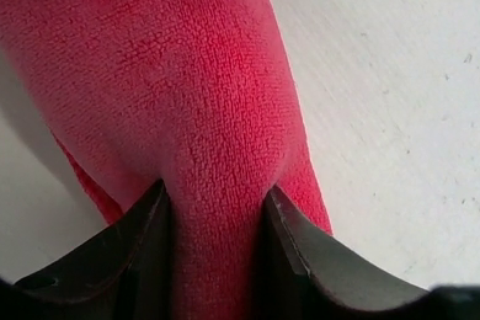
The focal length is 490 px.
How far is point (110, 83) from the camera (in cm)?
12.9
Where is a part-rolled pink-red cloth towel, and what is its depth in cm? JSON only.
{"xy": [128, 11], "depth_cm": 12.6}
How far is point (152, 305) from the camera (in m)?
0.086
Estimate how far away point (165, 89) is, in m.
0.126
